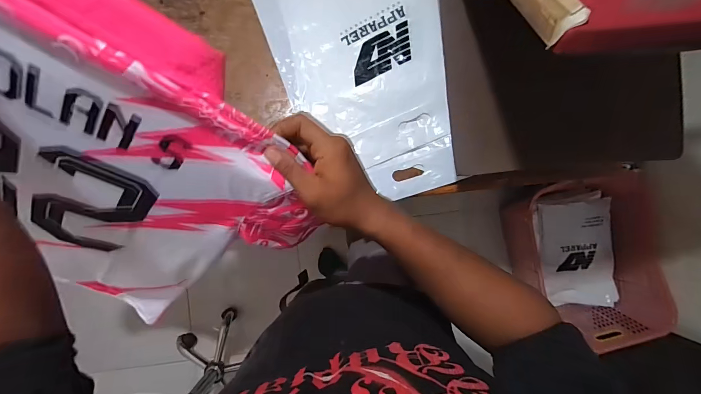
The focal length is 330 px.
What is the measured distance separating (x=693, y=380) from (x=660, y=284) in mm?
311

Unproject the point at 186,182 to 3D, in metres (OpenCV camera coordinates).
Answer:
(-0.179, -0.015, 0.363)

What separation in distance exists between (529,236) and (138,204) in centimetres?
119.4

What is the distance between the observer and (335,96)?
2.285 feet

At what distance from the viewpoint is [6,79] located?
267mm

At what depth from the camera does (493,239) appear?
4.670ft

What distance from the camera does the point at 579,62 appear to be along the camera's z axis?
636 millimetres

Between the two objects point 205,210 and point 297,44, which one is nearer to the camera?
point 205,210

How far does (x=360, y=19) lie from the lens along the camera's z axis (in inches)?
27.05

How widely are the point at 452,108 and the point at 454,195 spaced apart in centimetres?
115.3

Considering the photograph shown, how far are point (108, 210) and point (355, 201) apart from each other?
30.6cm

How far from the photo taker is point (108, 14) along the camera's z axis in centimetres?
23.6

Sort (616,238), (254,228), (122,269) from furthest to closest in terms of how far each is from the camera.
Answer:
(616,238) > (122,269) > (254,228)

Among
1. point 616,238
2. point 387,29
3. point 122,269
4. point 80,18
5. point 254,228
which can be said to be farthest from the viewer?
point 616,238

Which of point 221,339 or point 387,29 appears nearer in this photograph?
point 387,29

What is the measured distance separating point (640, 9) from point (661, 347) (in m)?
1.362

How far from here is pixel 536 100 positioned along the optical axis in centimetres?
74.0

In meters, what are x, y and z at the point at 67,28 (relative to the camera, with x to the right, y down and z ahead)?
(-0.199, -0.118, 0.233)

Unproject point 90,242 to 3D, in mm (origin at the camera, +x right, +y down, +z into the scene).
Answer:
(-357, 62, 455)

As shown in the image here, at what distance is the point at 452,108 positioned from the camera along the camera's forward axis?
1.903ft

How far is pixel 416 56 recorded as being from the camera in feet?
2.190

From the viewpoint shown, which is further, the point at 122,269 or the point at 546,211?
the point at 546,211

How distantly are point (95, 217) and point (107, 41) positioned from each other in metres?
0.263
